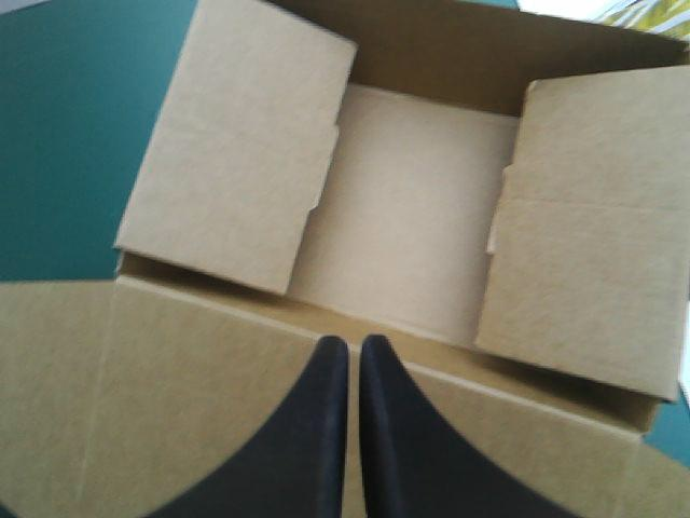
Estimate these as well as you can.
Depth reading at the tray located at (415, 205)? Answer in a sentence.
=> From where the picture was taken, the tray located at (415, 205) is about 38.8 centimetres away.
what's the real distance point (639, 189) to the tray located at (415, 205)
Answer in a sentence.
=> Measured in 3D, the distance from point (639, 189) to the tray located at (415, 205) is 14.7 centimetres.
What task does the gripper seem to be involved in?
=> It seems to be opening or closing the flaps of a box.
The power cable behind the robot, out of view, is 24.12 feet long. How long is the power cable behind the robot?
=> 24.12 feet
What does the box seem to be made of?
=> Brown corrugated cardboard
Estimate depth: point (115, 202). Tell me briefly.
=> The photo places point (115, 202) at a depth of 41.3 centimetres.
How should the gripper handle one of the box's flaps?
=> Pinch the flap lightly near its free edge and swing it slowly about its fold so it doesn't crease or tear.
